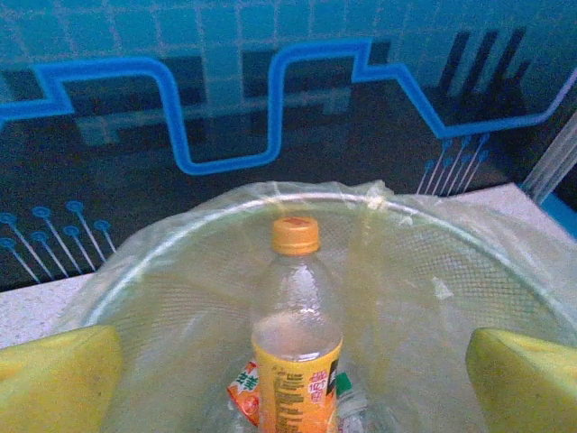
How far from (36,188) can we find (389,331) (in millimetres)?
403

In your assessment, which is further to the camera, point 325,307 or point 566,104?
point 566,104

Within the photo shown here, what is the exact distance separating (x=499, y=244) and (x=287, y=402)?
0.167 m

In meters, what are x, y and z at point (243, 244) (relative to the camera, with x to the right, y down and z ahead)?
(-0.029, 0.019, 0.233)

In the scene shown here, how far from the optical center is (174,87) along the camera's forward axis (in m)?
0.361

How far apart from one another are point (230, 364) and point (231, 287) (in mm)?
118

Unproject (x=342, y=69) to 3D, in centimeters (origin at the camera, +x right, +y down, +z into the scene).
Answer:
(6.2, -17.0, 40.4)

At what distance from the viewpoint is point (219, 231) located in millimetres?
216

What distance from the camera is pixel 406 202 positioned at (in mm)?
228

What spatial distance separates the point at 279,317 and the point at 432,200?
12.4cm

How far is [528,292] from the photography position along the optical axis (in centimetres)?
19.4

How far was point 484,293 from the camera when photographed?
0.218 m

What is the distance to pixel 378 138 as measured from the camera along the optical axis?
49.9cm

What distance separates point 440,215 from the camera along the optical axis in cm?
22.1

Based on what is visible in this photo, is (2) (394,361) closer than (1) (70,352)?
No

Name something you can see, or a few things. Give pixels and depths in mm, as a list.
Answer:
- orange-labelled bottle (296, 361): 220 mm
- bin (469, 262): 218 mm

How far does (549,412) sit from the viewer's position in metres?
0.066

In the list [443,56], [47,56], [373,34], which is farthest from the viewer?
[443,56]
